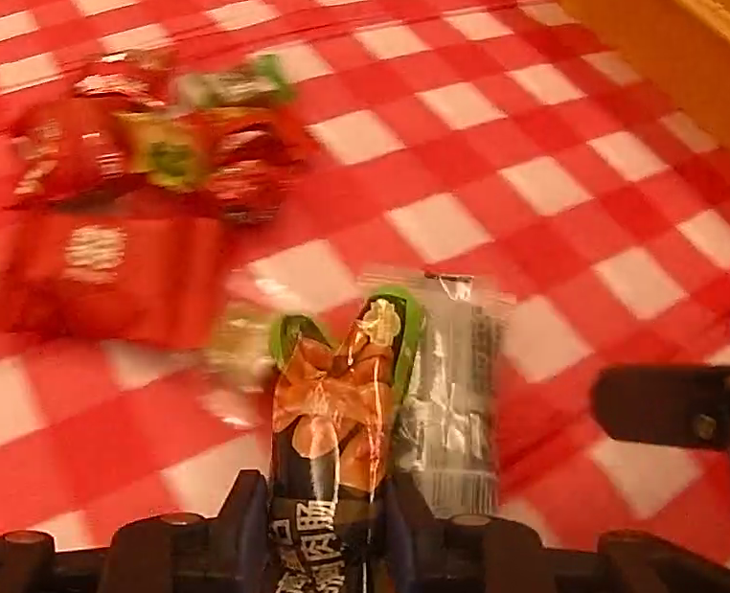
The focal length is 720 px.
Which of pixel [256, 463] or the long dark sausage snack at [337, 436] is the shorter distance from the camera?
The long dark sausage snack at [337, 436] sits closer.
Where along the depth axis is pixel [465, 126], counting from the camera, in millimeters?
Maybe 300 mm.
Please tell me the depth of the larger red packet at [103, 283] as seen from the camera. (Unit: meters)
Close to 0.198 m.
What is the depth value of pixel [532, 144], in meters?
Pixel [532, 144] sits about 0.299 m away.
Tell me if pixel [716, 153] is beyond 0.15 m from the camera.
yes
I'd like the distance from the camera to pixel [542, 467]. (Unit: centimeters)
It's about 20.2 cm away.
